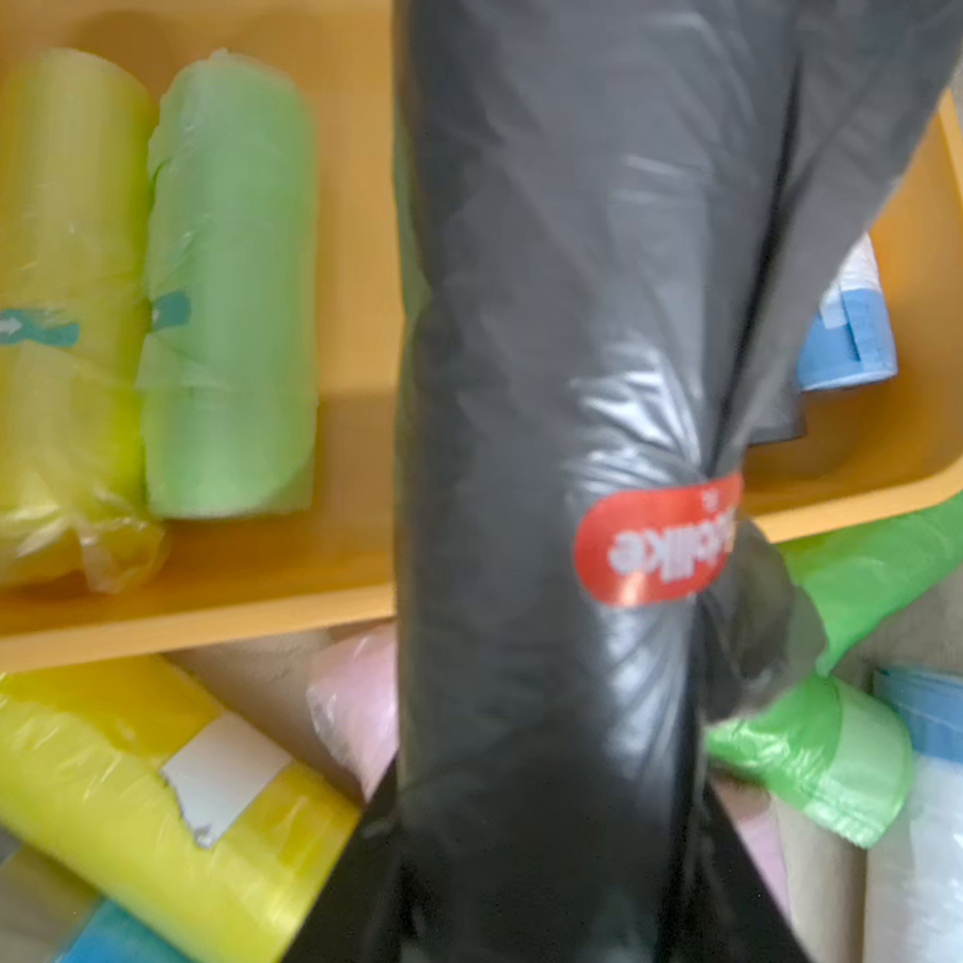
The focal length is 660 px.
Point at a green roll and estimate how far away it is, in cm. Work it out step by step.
Position in the image: (229, 359)
Opposite edges: (228, 52), (228, 516)
Size in the image = 516 − 52 = 464 px
Actual size ≈ 13.3 cm
Distance from the camera = focal length × actual size / size in the image = 660 × 13.3 / 464 = 18.9 cm
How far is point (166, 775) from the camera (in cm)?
17.8
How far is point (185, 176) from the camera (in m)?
0.20
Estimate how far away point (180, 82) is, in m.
0.21
